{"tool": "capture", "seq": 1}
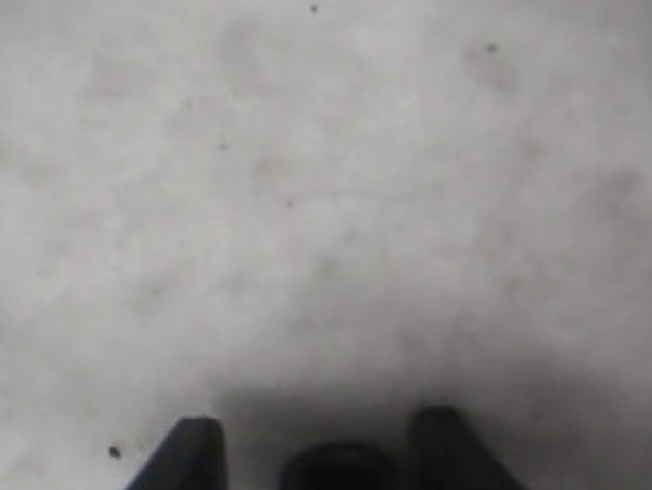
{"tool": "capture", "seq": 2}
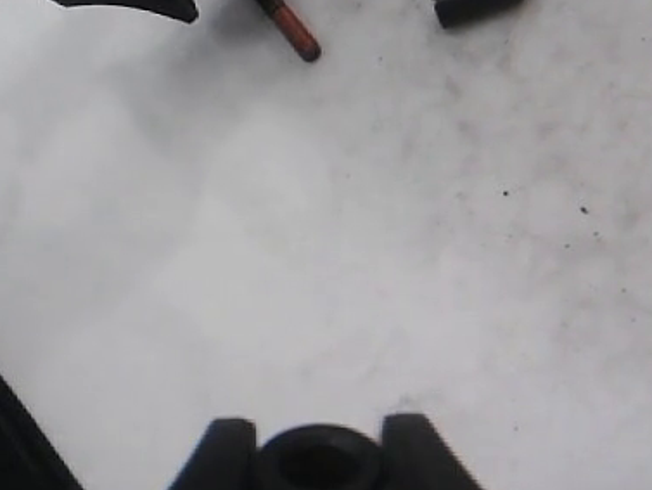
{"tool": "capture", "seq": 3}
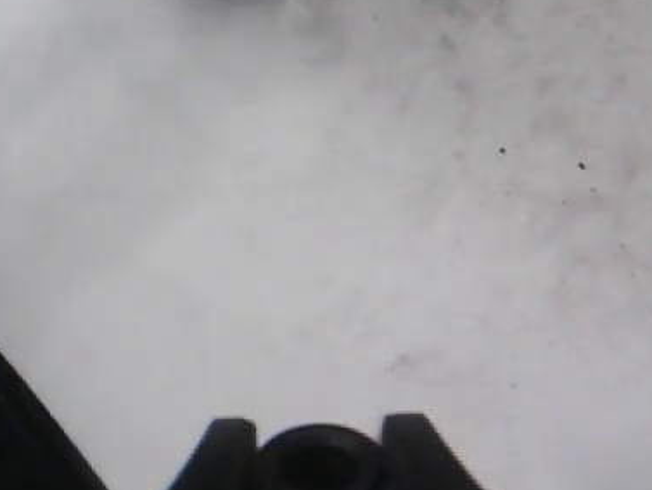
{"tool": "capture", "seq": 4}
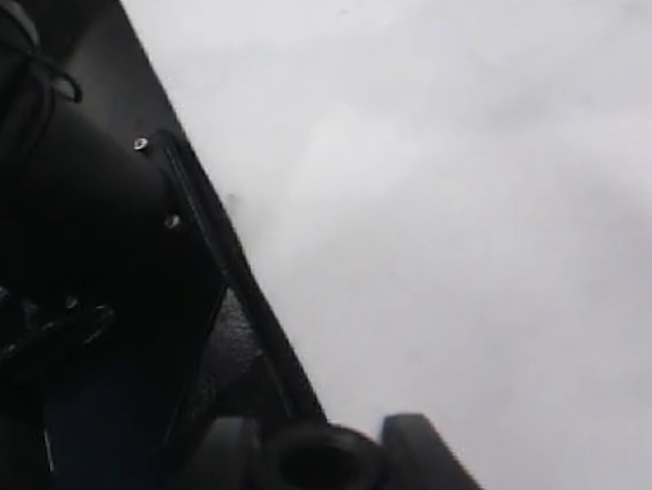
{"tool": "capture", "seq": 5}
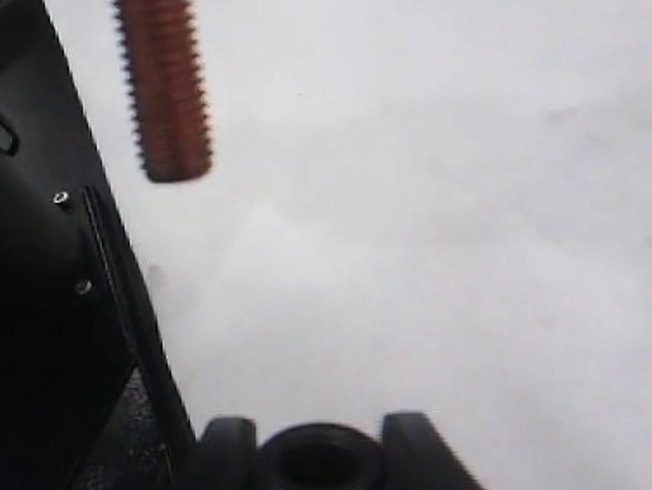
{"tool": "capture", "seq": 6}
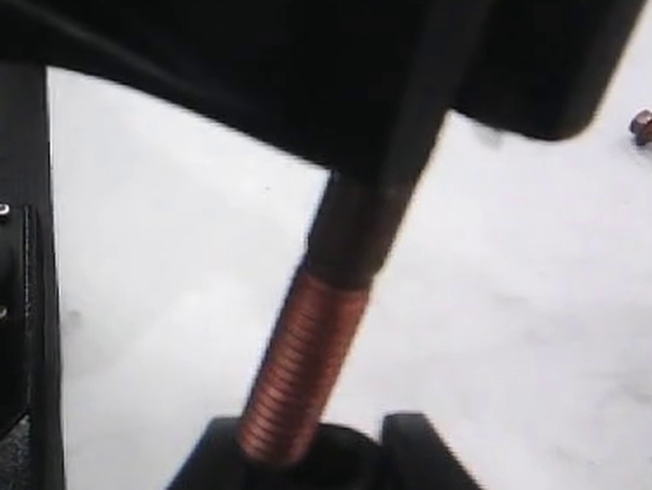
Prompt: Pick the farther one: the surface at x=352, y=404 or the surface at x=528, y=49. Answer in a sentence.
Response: For the surface at x=352, y=404 versus the surface at x=528, y=49, the deeper object is the surface at x=352, y=404.

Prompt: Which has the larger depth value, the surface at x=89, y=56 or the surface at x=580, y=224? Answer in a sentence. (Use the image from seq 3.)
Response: Of the surface at x=89, y=56 and the surface at x=580, y=224, the more remote from the camera is the surface at x=89, y=56.

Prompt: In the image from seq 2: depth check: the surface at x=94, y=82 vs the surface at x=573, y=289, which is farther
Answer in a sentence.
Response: Of the pair the surface at x=94, y=82 and the surface at x=573, y=289, the one farther out is the surface at x=94, y=82.

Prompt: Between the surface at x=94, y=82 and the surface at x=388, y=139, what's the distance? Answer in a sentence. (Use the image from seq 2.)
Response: In the real scene, the surface at x=94, y=82 and the surface at x=388, y=139 are separated by 16.0 centimeters, point to point.

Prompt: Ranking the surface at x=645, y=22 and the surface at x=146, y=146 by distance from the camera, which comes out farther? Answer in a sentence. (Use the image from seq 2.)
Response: Comparing the surface at x=146, y=146 and the surface at x=645, y=22, the more distant object is the surface at x=146, y=146.

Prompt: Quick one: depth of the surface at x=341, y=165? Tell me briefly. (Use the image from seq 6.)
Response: The depth of the surface at x=341, y=165 is 8.7 centimeters.

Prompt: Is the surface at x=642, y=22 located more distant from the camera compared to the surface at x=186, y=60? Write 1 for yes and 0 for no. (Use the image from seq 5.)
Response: 1

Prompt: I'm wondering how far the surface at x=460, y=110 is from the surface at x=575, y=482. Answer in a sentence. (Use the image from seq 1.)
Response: Going straight from the surface at x=575, y=482 to the surface at x=460, y=110 covers 5.0 centimeters.

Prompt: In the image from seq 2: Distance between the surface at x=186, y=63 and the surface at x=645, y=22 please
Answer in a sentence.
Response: The real-world distance between the surface at x=186, y=63 and the surface at x=645, y=22 is approximately 20.0 centimeters.

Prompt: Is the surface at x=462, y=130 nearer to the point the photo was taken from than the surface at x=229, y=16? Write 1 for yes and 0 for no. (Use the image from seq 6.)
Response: 0

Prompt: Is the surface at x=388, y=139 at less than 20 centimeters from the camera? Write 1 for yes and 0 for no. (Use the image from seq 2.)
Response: 0

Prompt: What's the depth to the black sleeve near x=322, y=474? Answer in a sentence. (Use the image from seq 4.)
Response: The black sleeve near x=322, y=474 is at a depth of 11.1 centimeters.

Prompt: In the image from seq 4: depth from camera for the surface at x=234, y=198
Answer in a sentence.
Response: From the lens, the surface at x=234, y=198 is about 44.1 centimeters away.

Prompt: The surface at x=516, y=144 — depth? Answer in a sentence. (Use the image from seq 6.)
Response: The surface at x=516, y=144 has a depth from the camera of 47.1 centimeters.

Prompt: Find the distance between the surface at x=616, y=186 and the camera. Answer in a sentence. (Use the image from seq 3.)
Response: Measured from the camera, the surface at x=616, y=186 is 29.9 centimeters away.

